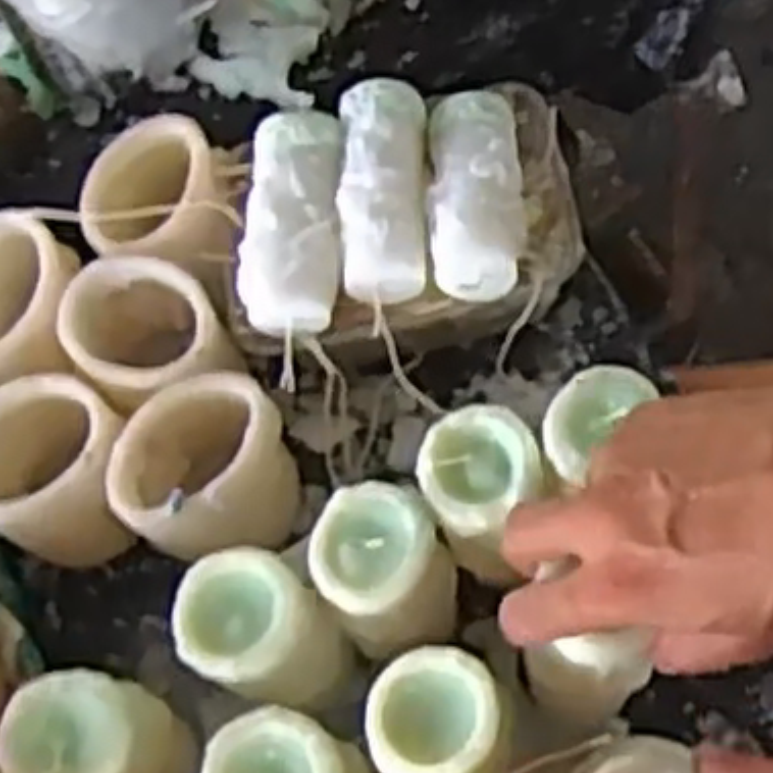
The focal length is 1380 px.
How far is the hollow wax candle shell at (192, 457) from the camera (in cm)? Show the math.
Endpoints: (106, 477), (300, 477)
Physical size: about 8.8 cm
Size in pixels = 300 - 106 = 194 px
Distance from the camera = focal length * physical size / size in pixels = 1380 * 8.8 / 194 = 62.6 cm
